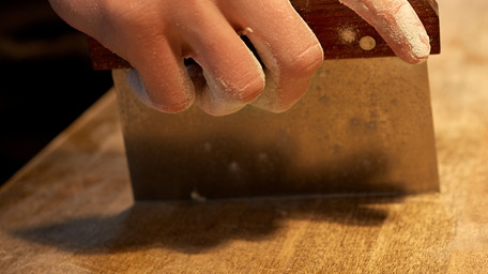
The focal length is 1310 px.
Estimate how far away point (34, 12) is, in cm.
95.2
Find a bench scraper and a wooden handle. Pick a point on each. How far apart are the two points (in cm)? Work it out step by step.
Bench scraper: pixel (307, 136), depth: about 63.3 cm
Wooden handle: pixel (329, 29), depth: about 59.2 cm
Difference in the image plane: about 5.2 cm
Depth difference = 63.3 - 59.2 = 4.1 cm
Total distance = sqrt(difference in the image plane^2 + depth difference^2) = sqrt(5.2^2 + 4.1^2) = 6.6 cm
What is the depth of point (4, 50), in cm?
92.5
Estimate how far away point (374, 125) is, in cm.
62.6
